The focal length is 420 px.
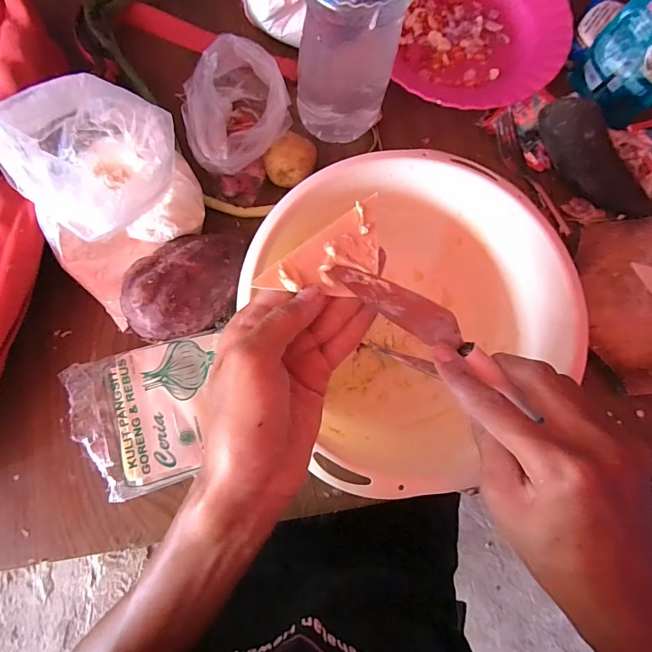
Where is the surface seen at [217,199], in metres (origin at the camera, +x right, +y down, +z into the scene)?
(-0.109, -0.124, 0.403)

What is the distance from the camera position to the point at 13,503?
336 mm

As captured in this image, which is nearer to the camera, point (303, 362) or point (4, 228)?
point (303, 362)

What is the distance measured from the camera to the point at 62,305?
0.37 m

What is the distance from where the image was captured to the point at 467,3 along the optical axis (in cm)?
48.9

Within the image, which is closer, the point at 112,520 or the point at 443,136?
the point at 112,520

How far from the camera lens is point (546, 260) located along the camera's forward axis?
33.2cm

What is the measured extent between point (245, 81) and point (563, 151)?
0.32 metres

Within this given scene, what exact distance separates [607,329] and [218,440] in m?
0.37

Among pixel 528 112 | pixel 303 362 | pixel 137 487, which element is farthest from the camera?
pixel 528 112

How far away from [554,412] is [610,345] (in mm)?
226

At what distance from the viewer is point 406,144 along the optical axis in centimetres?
44.8

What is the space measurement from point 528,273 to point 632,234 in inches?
6.65

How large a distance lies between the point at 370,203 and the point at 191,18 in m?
0.40

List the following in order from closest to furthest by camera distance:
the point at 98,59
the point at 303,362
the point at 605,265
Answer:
the point at 303,362
the point at 98,59
the point at 605,265

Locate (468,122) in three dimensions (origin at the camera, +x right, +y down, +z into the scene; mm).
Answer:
(145, -212, 450)

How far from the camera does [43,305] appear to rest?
369 mm

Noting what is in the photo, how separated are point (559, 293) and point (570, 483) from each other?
171 mm

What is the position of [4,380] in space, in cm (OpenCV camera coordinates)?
(-28.8, 4.9, 35.1)

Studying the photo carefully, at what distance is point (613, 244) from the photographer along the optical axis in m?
0.43

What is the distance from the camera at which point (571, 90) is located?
1.564ft

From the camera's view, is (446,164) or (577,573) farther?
(446,164)

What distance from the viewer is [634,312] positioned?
41.3 centimetres
